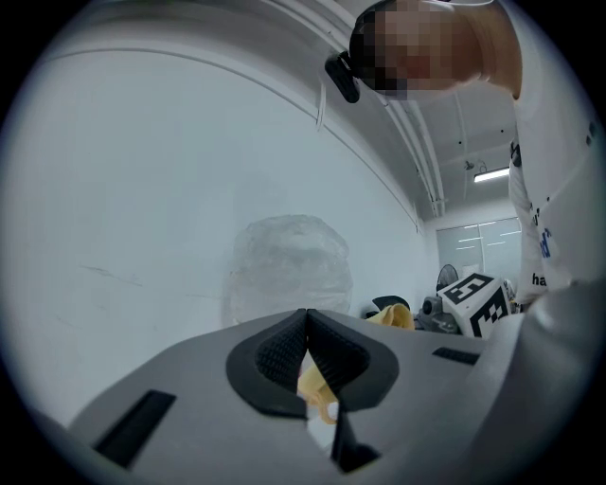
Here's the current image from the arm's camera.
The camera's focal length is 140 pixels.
How far into the scene is pixel (424, 223), counting from the camera? [millimeters] Just the number. -> 2872
How far apart are pixel (300, 273) and pixel (341, 231) in real space, point to point? [millimeters] Just the number. -> 529
Compute the depth of pixel (314, 209) in camera coordinates. [millimeters] Just the number. -> 586
What is the depth value of pixel (300, 273)? [millimeters] Just the number. -> 189
Need the camera-distance difference: pixel (341, 231) minus pixel (269, 342). [millimeters] Just the number. -> 611
Could you tell me how far apart pixel (314, 209) and pixel (269, 342) really are? [millimeters] Just the number. -> 556
